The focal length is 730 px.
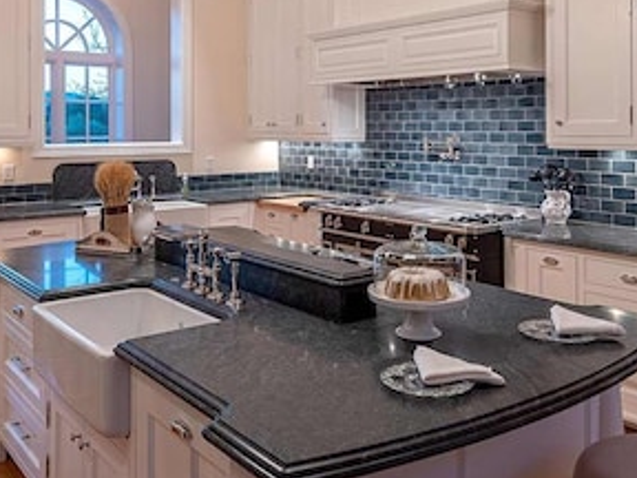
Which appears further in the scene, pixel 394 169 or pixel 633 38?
pixel 394 169

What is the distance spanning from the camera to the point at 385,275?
199 cm

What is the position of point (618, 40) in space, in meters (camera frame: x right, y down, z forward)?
(1.43, -0.95, 3.41)

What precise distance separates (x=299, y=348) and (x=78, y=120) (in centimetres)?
718

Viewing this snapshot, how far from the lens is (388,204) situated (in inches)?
190

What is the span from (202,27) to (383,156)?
1.95m

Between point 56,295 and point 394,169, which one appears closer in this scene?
point 56,295

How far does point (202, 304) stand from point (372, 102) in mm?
3450

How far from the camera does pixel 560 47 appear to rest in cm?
368

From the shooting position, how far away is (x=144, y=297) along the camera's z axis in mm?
2625

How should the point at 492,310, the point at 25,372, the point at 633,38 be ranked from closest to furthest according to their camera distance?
the point at 492,310 → the point at 25,372 → the point at 633,38

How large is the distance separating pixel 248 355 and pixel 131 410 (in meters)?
0.38

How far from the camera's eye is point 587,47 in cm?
355

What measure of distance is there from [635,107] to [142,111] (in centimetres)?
642

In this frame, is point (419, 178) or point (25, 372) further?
point (419, 178)

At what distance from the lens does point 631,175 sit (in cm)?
378

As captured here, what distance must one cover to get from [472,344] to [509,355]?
11cm

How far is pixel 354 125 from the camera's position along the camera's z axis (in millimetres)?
5369

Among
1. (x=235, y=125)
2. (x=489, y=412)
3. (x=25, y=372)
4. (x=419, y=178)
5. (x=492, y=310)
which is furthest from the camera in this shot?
(x=235, y=125)

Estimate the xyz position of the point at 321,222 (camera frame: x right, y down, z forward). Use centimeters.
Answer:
(2, -12, 496)

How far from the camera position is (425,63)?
13.6ft

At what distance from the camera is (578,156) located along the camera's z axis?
13.2 feet

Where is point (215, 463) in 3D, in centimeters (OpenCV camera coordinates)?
(-21, 45, 154)
